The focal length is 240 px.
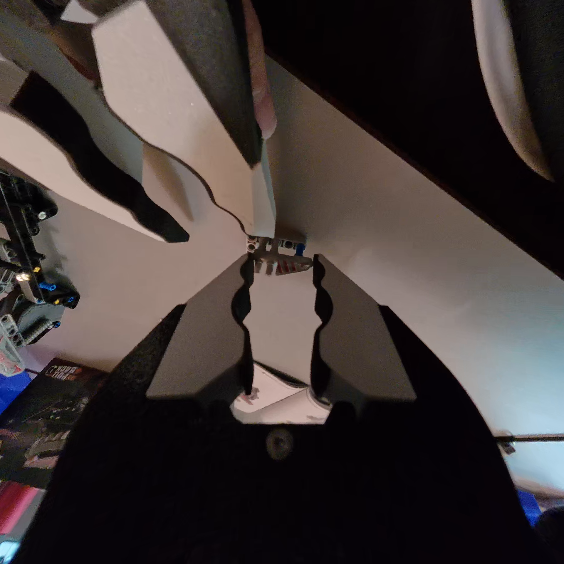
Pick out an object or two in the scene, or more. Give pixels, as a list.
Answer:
- light grey L-shaped beam (252,247)

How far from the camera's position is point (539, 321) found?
0.17m

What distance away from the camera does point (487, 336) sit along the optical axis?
0.19 m

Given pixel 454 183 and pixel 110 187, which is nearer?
pixel 110 187

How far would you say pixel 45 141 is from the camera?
7.2cm

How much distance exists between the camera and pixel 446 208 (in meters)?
0.13

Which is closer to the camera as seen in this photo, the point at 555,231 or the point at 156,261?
the point at 555,231

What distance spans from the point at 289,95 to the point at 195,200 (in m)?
0.08

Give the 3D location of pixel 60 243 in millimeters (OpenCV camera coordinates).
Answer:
(-181, -31, 194)

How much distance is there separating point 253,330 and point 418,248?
160mm

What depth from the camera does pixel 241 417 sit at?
1.403ft

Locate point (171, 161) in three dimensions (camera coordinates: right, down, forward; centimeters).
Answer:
(-6.3, -6.9, 13.5)

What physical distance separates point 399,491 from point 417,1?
18.4 centimetres

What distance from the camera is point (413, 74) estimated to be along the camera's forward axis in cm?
11.9

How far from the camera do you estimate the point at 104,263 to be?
20.2 centimetres

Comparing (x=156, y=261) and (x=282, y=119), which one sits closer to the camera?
(x=282, y=119)

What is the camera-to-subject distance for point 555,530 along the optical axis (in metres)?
0.16

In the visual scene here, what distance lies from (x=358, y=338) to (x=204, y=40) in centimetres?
8.4
